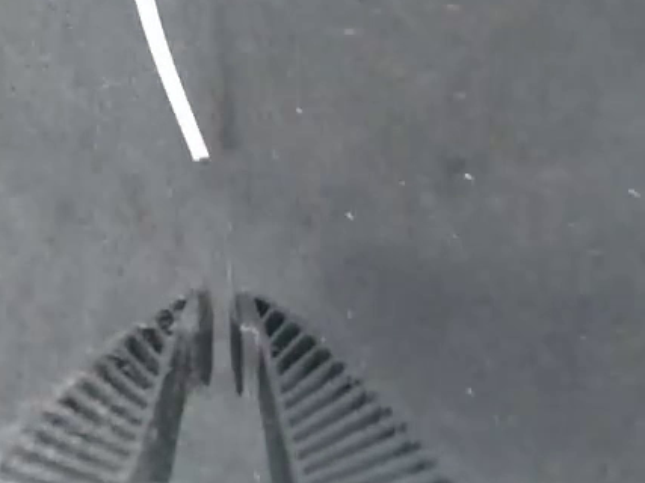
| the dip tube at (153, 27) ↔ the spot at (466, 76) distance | 6.6 centimeters |
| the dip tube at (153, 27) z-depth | 14.0 centimeters |
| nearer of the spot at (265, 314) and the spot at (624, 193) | the spot at (265, 314) |
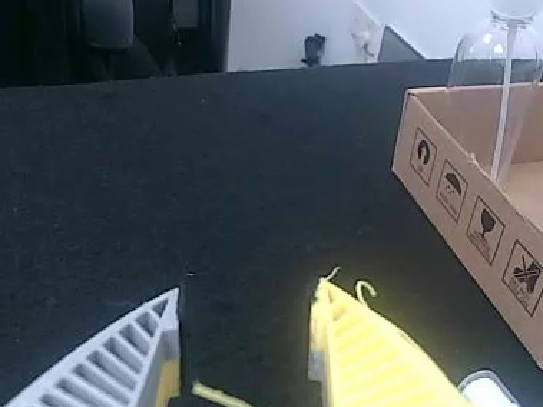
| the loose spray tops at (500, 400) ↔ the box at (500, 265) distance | 5.8 centimeters |
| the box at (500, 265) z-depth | 27.4 centimeters |
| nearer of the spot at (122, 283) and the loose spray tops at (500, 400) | the loose spray tops at (500, 400) |
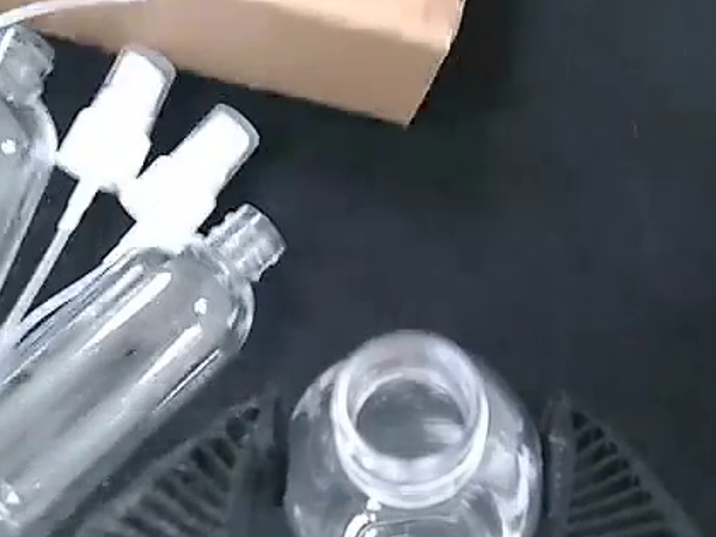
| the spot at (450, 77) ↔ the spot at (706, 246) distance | 10.5 centimeters |
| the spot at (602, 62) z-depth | 27.7 centimeters |
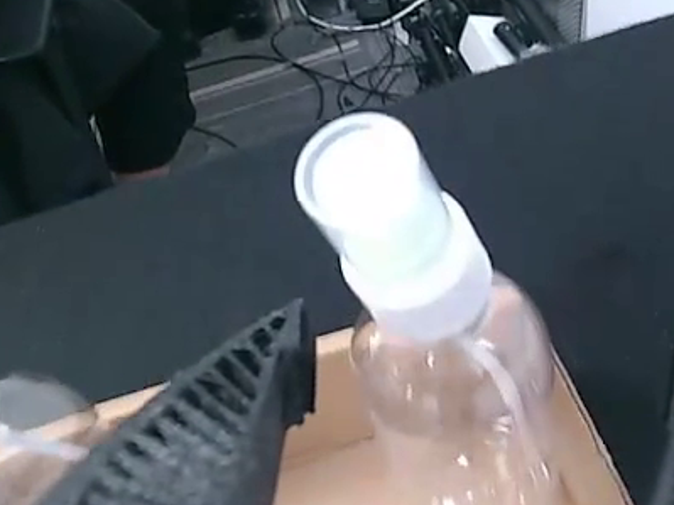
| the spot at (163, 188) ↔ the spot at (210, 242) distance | 3.9 centimeters |
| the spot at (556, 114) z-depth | 28.0 centimeters |
